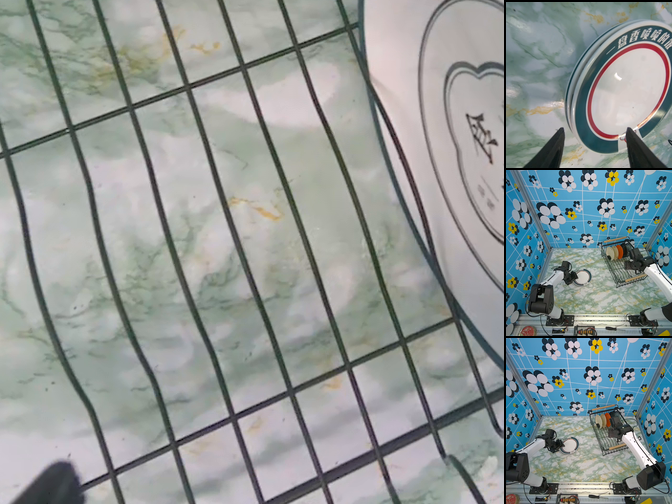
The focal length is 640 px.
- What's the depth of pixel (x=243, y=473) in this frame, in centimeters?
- 31.1 cm.
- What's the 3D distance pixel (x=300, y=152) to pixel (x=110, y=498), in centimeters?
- 16.6 cm.
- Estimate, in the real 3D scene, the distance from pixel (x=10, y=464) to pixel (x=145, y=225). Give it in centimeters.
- 11.1 cm.
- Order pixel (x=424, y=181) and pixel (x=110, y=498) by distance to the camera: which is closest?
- Pixel (x=424, y=181).
